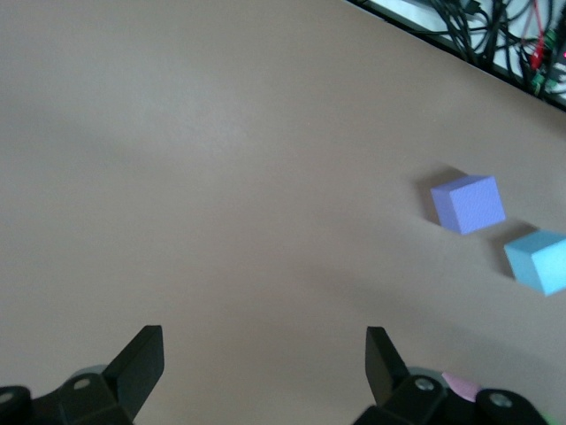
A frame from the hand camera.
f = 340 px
Find the loose light blue cube. Give the pixel, then the depth in cm.
(539, 261), 45 centimeters

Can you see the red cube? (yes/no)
No

Edge to edge, how wide is the loose purple cube at (468, 204) (cm)? A rough figure will do.
~8 centimeters

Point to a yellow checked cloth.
I can't find the yellow checked cloth in this picture.

